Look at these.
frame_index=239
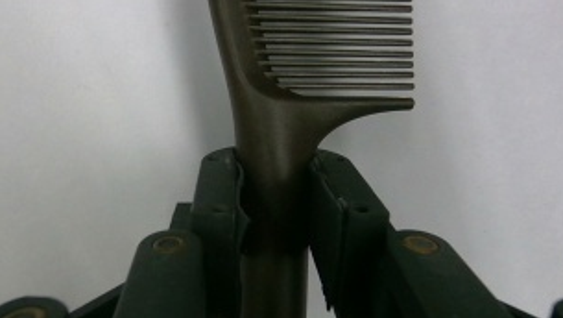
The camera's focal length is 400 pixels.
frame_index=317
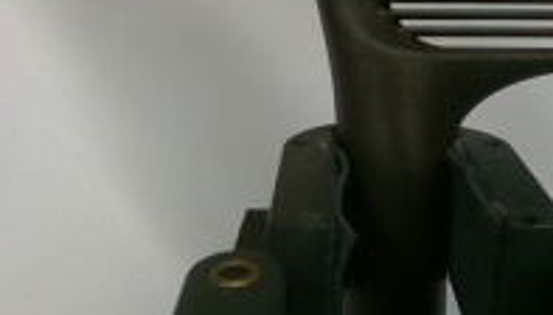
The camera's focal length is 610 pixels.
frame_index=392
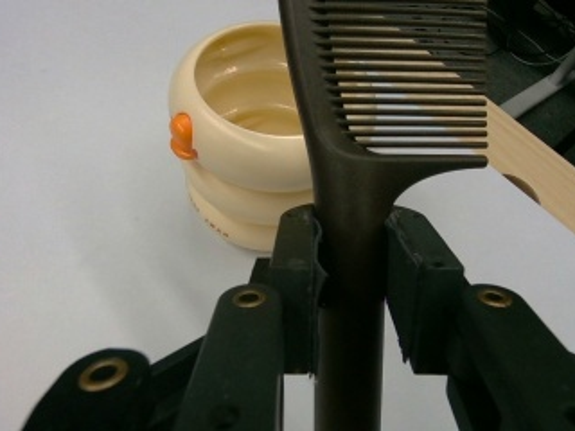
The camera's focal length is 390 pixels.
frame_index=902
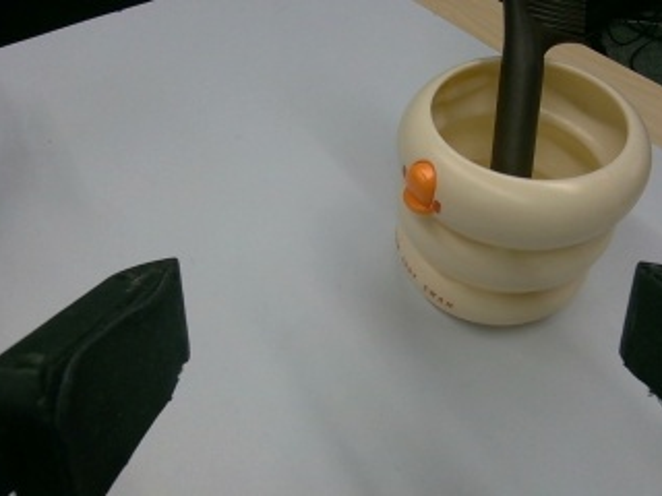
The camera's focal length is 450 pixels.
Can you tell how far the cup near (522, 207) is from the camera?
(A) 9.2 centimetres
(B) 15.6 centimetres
B
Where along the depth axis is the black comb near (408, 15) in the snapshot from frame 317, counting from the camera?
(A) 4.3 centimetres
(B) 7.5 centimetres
B
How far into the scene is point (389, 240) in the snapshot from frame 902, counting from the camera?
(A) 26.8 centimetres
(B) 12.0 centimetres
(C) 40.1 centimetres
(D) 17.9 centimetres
A
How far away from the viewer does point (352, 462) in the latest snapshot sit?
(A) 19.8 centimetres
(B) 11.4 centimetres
A
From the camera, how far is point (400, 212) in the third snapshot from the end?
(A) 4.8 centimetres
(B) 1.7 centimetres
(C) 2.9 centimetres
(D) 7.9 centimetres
D
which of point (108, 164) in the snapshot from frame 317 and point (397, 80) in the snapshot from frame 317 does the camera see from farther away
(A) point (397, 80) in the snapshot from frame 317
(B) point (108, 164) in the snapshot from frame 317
B
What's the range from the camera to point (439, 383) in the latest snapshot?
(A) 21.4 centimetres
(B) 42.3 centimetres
A
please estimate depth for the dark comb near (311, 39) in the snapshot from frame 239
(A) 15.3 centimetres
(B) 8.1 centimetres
B
